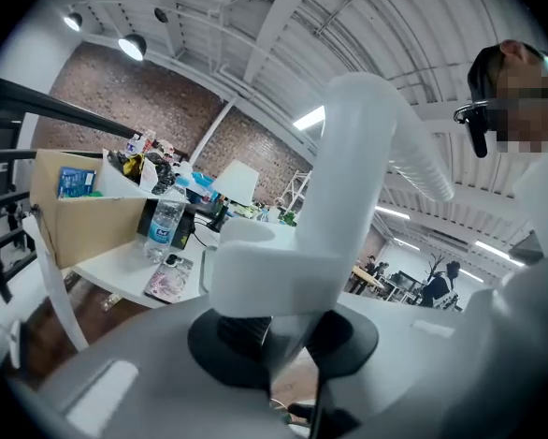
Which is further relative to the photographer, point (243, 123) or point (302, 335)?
point (243, 123)

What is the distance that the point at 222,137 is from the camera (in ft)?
8.297

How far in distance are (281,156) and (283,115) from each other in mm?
918

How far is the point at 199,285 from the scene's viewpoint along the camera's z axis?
0.324m

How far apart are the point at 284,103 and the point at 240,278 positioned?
11.103ft

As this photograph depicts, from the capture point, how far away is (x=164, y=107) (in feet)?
6.317

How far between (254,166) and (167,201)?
2903 millimetres

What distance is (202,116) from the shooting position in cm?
226.7

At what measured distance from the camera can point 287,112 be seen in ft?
8.758

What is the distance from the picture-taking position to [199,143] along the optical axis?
2.347 metres

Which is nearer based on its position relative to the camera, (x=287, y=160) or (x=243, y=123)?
(x=243, y=123)

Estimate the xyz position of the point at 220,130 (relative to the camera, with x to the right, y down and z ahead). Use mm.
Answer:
(-1096, -1783, 2472)

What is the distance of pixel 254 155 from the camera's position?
9.429 feet

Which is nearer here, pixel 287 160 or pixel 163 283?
pixel 163 283

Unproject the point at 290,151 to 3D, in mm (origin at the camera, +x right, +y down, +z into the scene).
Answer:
(378, -1607, 3102)

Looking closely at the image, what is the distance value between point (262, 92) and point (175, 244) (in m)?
3.376

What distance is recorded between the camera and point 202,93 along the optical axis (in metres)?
2.095
